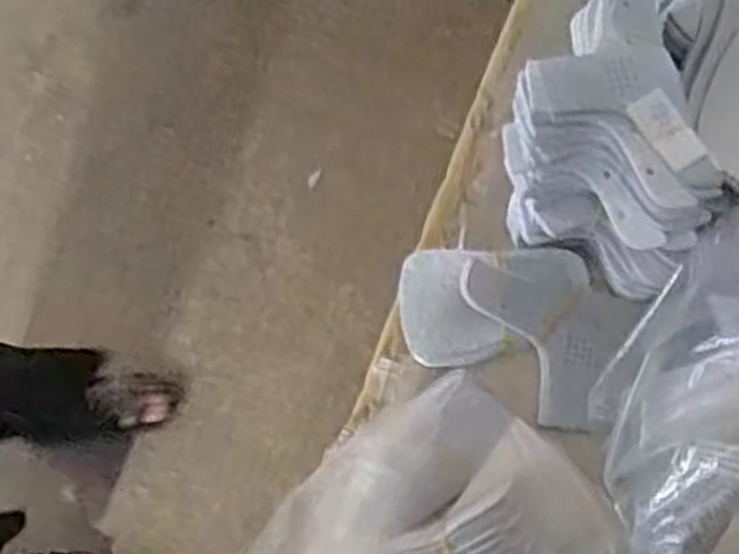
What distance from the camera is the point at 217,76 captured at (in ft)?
5.653

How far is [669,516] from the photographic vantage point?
418 millimetres

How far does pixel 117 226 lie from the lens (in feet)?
5.455

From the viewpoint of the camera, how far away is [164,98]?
1742mm

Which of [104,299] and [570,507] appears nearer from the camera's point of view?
[570,507]

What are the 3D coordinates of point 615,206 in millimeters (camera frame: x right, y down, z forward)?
(136, -39, 507)

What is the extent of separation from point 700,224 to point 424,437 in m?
0.191

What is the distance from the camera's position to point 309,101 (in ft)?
5.436

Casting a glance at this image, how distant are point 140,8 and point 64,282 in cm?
50.1

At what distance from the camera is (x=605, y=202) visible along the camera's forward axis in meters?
0.508

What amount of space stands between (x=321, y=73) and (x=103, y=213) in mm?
425

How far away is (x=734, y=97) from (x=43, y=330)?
4.254ft

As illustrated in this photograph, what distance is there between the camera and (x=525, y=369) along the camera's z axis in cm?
56.3

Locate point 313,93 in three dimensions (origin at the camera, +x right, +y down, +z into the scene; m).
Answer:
(-0.080, -0.297, 1.658)

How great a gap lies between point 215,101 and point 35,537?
0.760 meters

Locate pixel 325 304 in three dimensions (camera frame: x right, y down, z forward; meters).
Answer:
(-0.063, 0.048, 1.532)

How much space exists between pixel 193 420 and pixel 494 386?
101.3 centimetres

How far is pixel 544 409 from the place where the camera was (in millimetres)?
557

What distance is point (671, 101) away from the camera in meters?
0.474
